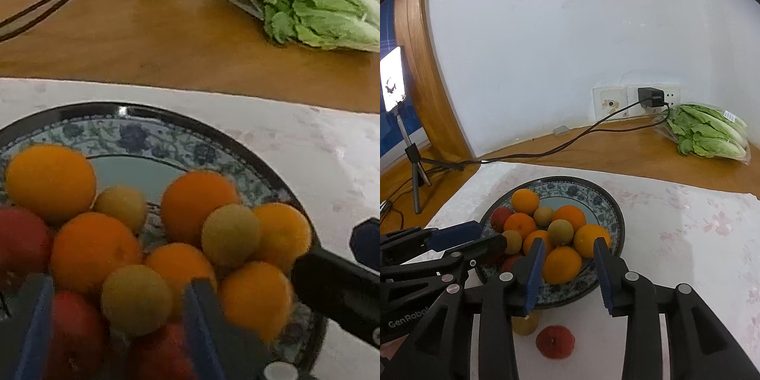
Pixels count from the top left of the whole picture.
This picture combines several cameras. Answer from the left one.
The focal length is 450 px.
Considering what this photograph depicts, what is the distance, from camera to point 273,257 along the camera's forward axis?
18.3 centimetres

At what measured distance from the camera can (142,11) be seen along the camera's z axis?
368 mm

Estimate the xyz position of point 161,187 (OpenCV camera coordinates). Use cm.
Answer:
(-1.4, -0.1, 22.5)

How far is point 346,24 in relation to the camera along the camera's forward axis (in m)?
0.41

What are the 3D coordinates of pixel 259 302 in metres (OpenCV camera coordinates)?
(0.028, 0.043, 0.166)

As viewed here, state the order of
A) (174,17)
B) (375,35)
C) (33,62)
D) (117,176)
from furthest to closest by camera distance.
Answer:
(375,35) > (174,17) > (33,62) > (117,176)

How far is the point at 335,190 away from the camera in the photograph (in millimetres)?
274

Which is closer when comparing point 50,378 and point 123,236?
point 50,378

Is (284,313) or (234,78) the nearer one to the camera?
(284,313)

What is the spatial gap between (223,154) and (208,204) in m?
0.06

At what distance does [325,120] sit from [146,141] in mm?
152

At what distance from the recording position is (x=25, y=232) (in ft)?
0.51

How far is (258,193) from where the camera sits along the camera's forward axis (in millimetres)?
233

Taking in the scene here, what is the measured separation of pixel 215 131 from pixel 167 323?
0.410ft

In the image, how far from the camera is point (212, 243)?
17.2 centimetres

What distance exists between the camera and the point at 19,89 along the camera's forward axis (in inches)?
9.89

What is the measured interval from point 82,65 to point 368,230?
21.9cm
